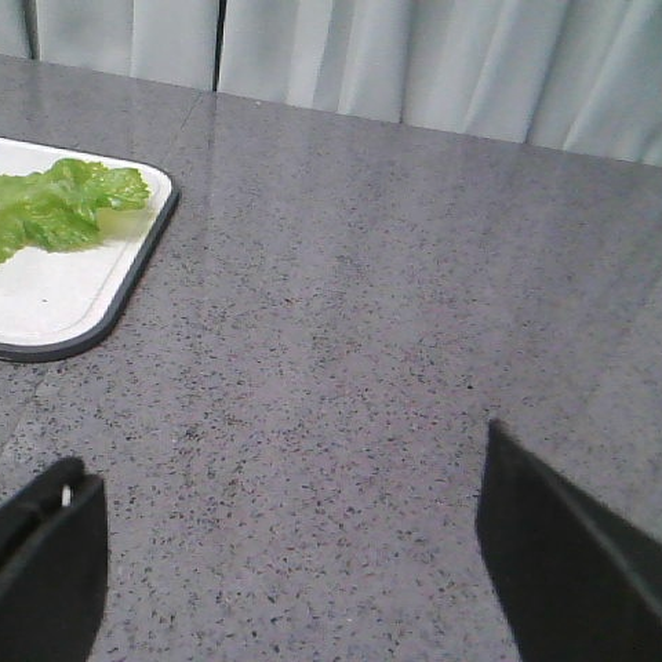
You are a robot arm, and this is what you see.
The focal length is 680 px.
Prompt: The crinkled green lettuce at (2, 214) — how far ahead of the fingertips along the approach axis, in cm? Format: JSON
Response: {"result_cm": 33.2}

Prompt: Q: lateral offset of the crinkled green lettuce at (2, 214) from the end effector's fingertips. Use cm. Format: JSON Count right as positive.
Response: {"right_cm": -18.0}

